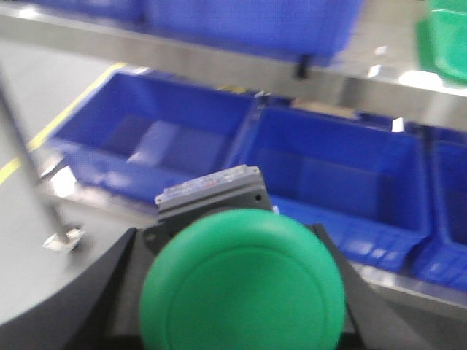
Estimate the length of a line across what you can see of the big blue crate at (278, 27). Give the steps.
True span: about 28.0 cm
Edge pixels: (164, 27), (351, 27)
Span in the image = 351 - 164 = 187 px
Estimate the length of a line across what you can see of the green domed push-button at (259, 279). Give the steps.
True span: about 4.4 cm
Edge pixels: (146, 279), (340, 279)
Span in the image = 340 - 146 = 194 px
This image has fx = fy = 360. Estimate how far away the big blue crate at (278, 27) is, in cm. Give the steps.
Depth = focal length * true span / span in the image = 360 * 28.0 / 187 = 53.9 cm
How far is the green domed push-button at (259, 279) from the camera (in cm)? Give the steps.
Depth = focal length * true span / span in the image = 360 * 4.4 / 194 = 8.2 cm
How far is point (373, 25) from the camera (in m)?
0.659
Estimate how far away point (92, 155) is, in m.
0.838
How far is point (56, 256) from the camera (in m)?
1.307
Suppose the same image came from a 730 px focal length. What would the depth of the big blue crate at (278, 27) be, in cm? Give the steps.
Depth = focal length * true span / span in the image = 730 * 28.0 / 187 = 109.3 cm
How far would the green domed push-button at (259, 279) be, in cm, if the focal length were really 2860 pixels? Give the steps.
Depth = focal length * true span / span in the image = 2860 * 4.4 / 194 = 64.9 cm
